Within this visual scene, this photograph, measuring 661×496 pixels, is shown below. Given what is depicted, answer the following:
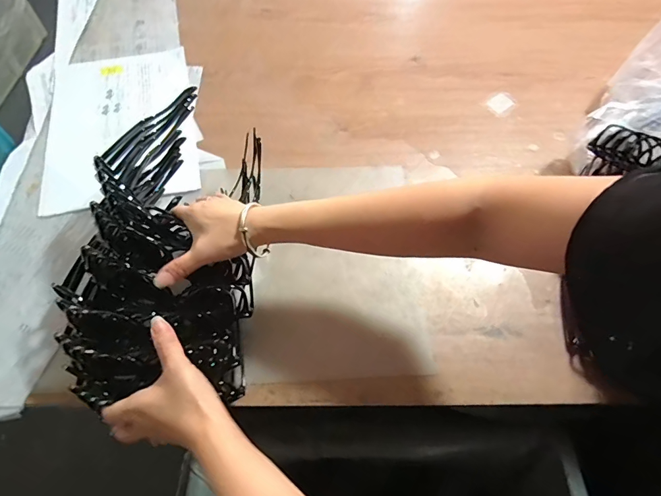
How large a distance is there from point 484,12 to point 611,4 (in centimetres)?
27.3

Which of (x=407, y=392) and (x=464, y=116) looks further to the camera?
(x=464, y=116)

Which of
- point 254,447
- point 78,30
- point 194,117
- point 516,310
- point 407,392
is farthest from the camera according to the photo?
point 78,30

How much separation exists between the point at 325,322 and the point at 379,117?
331 mm

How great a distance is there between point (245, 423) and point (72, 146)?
1.525ft

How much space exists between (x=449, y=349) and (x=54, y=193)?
562 mm

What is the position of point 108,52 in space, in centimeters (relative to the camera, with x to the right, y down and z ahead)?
(-38.1, -33.5, 63.5)

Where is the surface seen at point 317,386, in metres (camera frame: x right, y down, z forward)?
(-0.015, 0.158, 0.421)

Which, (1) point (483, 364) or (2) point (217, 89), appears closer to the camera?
(1) point (483, 364)

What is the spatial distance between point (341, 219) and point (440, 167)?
28.4 cm

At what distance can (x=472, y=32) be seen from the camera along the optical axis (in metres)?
0.675

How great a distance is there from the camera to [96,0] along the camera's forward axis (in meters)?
0.704

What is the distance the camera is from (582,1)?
0.735 metres

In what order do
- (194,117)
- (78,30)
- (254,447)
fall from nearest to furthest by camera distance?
(254,447), (194,117), (78,30)

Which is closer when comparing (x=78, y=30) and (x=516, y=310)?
(x=516, y=310)

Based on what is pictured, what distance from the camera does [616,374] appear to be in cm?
41.0

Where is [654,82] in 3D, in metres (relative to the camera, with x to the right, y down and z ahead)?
(0.460, -0.235, 0.525)

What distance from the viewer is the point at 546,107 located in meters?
0.605

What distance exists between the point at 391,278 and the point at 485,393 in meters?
0.168

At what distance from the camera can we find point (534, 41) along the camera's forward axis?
0.674 m

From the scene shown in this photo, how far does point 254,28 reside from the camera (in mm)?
682

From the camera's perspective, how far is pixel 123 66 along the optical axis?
2.024 ft

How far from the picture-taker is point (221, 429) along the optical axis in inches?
11.68
